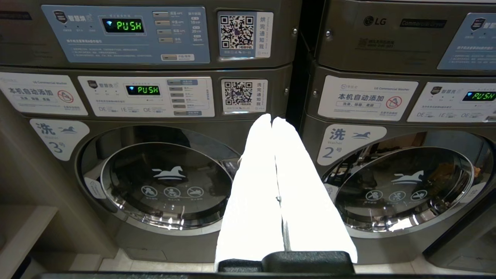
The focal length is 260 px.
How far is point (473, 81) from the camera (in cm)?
52.8
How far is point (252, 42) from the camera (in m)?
0.490
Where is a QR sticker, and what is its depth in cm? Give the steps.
Location: (236, 24)
Edge pixels: (220, 32), (254, 32)
Span in pixels = 254 - 220 = 34 px
True span ~ 6.3 cm
Distance from the camera = focal length * true span / span in pixels = 260 * 6.3 / 34 = 48.2 cm
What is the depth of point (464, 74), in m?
0.520
